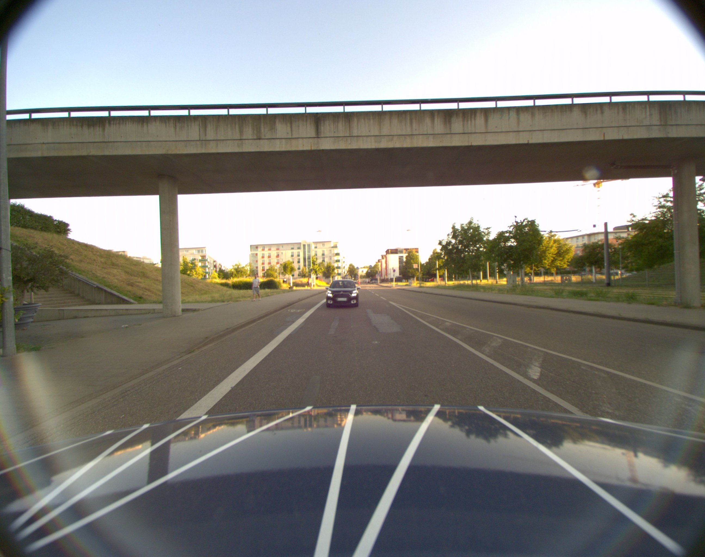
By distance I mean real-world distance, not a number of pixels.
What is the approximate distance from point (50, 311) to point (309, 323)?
40.1 ft

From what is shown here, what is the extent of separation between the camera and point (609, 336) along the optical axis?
667 centimetres

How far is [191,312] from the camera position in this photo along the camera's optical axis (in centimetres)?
1133

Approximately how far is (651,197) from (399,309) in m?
28.2

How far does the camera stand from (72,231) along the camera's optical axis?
68.2 ft

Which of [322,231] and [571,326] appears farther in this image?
[322,231]

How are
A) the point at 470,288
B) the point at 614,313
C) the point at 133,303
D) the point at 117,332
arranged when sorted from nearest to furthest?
the point at 117,332 < the point at 614,313 < the point at 133,303 < the point at 470,288

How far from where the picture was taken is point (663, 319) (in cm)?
831

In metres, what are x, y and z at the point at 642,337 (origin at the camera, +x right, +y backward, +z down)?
(7.59, -6.52, 1.47)

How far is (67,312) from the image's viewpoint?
36.9 ft

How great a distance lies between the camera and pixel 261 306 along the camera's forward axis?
545 inches

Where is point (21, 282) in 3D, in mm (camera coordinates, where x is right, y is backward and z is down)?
(-10838, -8065, 57)

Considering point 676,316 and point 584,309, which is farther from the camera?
point 584,309

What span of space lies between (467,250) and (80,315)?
3045 centimetres

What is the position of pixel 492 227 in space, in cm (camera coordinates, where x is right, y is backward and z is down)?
(1522, -2713, -584)

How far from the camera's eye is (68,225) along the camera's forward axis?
20619mm

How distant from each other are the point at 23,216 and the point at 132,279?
8.16 meters

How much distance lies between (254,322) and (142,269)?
2042cm

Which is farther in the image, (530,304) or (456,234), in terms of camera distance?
(456,234)

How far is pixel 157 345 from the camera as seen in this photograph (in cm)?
603

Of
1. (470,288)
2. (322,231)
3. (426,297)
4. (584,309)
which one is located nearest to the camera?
(584,309)

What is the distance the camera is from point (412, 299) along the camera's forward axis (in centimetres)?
1808

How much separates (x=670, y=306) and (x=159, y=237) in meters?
20.8
